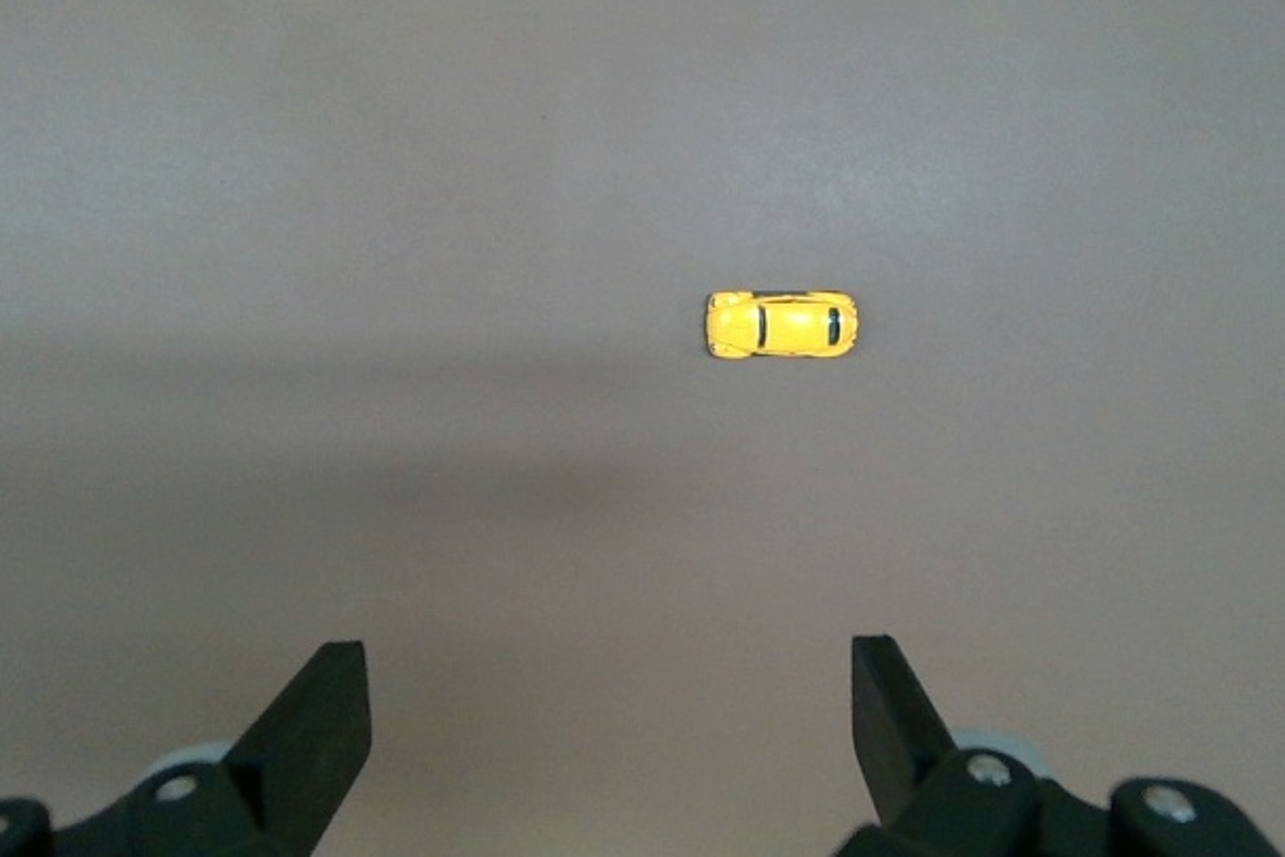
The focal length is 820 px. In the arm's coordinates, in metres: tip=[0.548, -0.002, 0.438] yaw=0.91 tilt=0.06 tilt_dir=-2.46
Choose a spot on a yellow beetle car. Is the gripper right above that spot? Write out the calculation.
Yellow beetle car: pixel (785, 325)
Spot straight below the gripper: (682, 370)
Error right in the picture ≈ 0.071 m
Error up in the picture ≈ 0.036 m
Picture right, in the arm's axes = (cos(yaw), sin(yaw)) = (cos(0.91), sin(0.91)) = (0.614, 0.790)
Picture up, in the arm's axes = (-sin(yaw), cos(yaw)) = (-0.790, 0.614)
Move = error right · picture right + error up · picture up = 0.071 · (0.614, 0.790) + 0.036 · (-0.790, 0.614) = (0.015, 0.078) m
Target = tip + move = (0.548, -0.002) + (0.015, 0.078) = (0.563, 0.076) m
Distance to move = √(0.015² + 0.078²) = 0.079 m
Lined up (within 0.02 m)? 0.079 ≥ 0.02, so no
